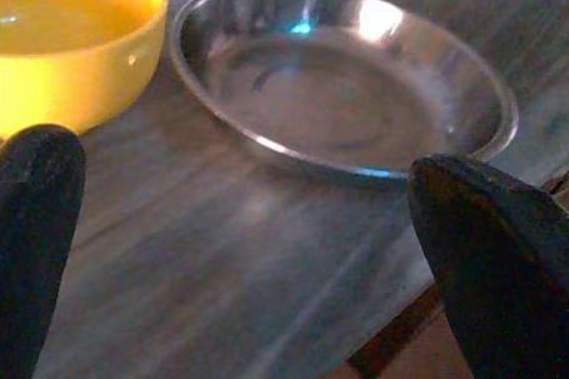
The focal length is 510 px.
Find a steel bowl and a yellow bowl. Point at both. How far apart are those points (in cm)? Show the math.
Steel bowl: at (338, 81), depth ≈ 26.6 cm
Yellow bowl: at (13, 33), depth ≈ 24.4 cm
Difference across the image ≈ 16.3 cm
Depth difference = 26.6 − 24.4 = 2.2 cm
Total distance = √(difference across the image² + depth difference²) = √(16.3² + 2.2²) = 16.4 cm
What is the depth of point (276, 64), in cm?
26.4
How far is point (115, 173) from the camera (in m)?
0.198
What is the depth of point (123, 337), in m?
0.150
